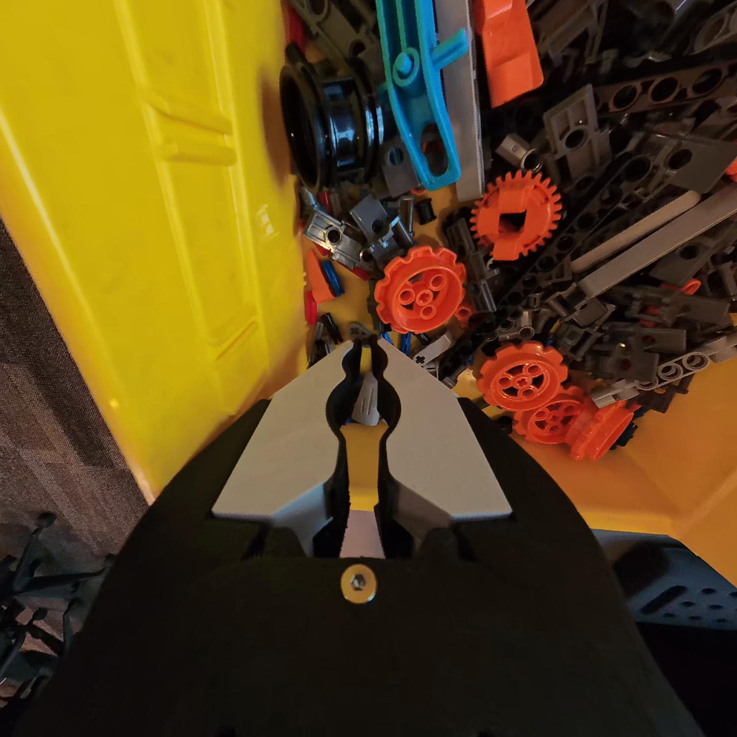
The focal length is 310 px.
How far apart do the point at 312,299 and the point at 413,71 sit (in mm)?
88

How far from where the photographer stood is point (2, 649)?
51.06 inches

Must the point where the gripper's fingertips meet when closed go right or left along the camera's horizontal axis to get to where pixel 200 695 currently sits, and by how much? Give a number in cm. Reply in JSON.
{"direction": "left", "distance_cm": 2.1}

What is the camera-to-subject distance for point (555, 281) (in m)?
0.128

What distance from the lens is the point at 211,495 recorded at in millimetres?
68

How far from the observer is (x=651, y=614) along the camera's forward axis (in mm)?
257

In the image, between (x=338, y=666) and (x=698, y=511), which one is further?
(x=698, y=511)

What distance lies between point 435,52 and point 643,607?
0.395 meters

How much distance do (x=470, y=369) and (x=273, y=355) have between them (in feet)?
0.333

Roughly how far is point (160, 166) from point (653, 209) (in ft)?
0.474

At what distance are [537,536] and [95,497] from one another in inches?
76.21

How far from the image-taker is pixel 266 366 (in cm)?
11.3

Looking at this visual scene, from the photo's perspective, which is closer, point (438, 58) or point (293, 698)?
point (293, 698)

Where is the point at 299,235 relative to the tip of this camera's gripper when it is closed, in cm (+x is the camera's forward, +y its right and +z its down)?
(-2.4, -2.8, -4.1)

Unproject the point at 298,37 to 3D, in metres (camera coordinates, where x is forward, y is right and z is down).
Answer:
(0.097, -0.022, -0.104)

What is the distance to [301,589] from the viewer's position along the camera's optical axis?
0.162ft

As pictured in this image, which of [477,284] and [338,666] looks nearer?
[338,666]

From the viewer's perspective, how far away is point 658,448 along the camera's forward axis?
15.9 centimetres

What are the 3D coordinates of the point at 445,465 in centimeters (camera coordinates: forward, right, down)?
(7.4, 1.9, 2.3)

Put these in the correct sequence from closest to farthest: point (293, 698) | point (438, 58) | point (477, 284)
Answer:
point (293, 698)
point (438, 58)
point (477, 284)

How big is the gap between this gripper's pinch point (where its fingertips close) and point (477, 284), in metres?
0.056

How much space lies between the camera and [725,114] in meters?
0.083

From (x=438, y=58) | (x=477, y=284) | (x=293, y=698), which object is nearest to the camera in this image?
(x=293, y=698)

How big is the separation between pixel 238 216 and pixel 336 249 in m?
0.045

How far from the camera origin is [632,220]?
0.108 meters

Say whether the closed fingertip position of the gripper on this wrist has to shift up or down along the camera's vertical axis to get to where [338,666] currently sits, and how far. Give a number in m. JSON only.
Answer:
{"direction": "down", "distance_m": 0.055}

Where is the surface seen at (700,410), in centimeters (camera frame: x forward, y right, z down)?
(14.0, 15.1, 1.9)
